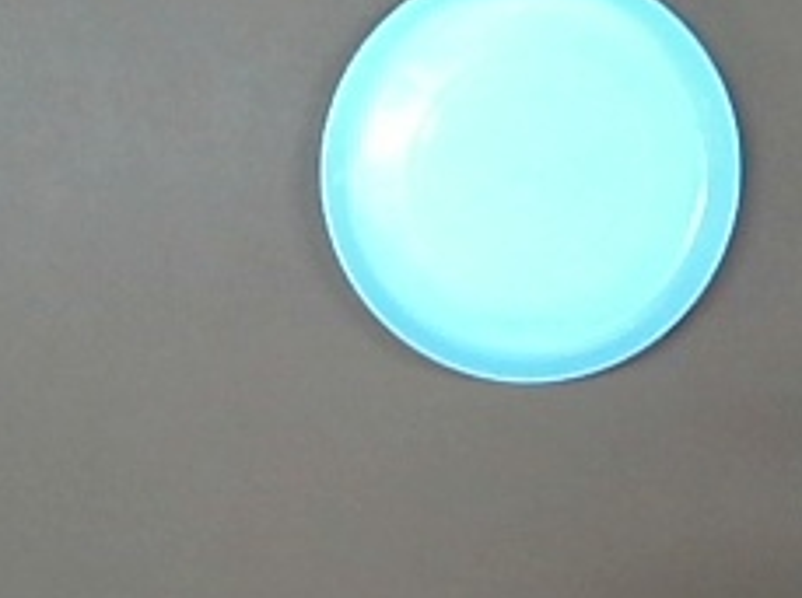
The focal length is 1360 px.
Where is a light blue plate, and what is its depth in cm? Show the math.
Pixel: (530, 127)
Edges: (323, 171), (737, 171)
Size in pixels = 737 - 323 = 414 px
Physical size ≈ 18.3 cm
Distance from the camera = focal length · physical size / size in pixels = 1360 · 18.3 / 414 = 60.1 cm
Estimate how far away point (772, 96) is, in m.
0.61
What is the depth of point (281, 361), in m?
0.63
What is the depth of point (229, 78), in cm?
61.9
